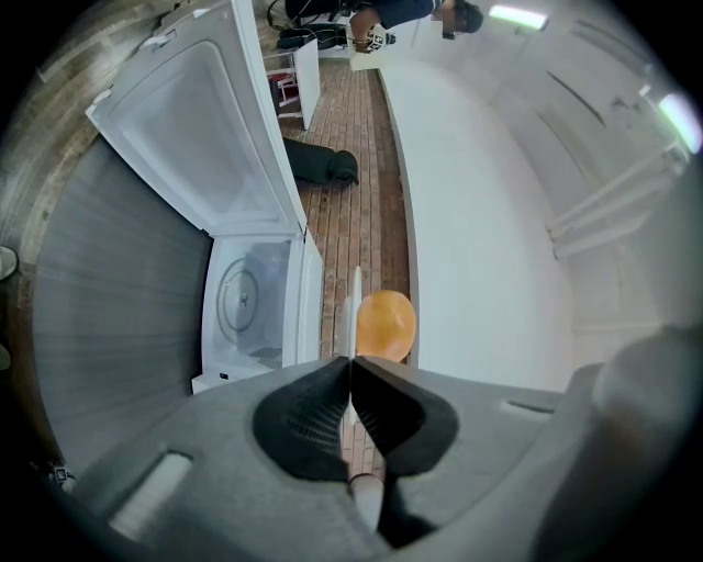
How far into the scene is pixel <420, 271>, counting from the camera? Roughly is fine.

Around 72 cm.

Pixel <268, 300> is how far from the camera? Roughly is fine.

It's 52 cm away.

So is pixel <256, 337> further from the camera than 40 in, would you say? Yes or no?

No.

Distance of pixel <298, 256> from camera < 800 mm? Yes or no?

Yes.

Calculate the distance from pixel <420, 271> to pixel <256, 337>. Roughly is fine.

Somewhere around 69 cm.

